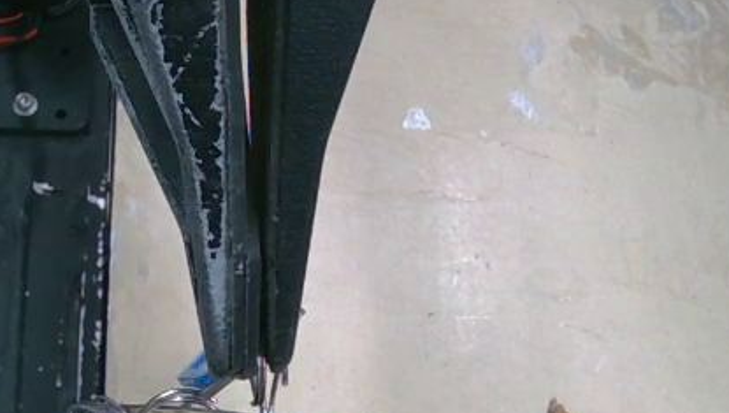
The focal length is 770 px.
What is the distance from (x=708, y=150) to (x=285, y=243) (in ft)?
1.505

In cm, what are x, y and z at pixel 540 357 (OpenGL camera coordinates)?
(9.8, -8.6, -43.9)

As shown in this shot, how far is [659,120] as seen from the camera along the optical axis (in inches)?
20.23

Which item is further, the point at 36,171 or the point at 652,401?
the point at 652,401

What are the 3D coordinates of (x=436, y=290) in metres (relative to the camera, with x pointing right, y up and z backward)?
(0.040, -0.049, -0.440)

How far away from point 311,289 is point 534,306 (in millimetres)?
130

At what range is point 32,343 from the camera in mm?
376

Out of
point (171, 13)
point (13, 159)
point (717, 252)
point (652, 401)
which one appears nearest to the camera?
point (171, 13)

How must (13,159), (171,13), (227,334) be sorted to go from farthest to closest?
(13,159) > (227,334) > (171,13)

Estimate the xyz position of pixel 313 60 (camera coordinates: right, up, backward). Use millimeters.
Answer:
(-7, 20, -108)

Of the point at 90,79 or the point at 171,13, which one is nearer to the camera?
the point at 171,13

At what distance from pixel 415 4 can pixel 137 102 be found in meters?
0.383

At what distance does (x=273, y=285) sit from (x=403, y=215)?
1.091 feet

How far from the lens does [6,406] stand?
1.183 feet

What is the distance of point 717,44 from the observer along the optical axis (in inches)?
21.48

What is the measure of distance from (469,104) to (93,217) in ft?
0.775

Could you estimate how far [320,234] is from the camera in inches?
17.17

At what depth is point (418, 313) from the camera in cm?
43.2

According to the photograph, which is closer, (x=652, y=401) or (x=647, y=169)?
(x=652, y=401)

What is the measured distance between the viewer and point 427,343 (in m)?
0.427

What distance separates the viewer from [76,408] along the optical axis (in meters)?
0.367

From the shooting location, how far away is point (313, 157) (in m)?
0.114

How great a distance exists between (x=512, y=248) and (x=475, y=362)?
0.239ft
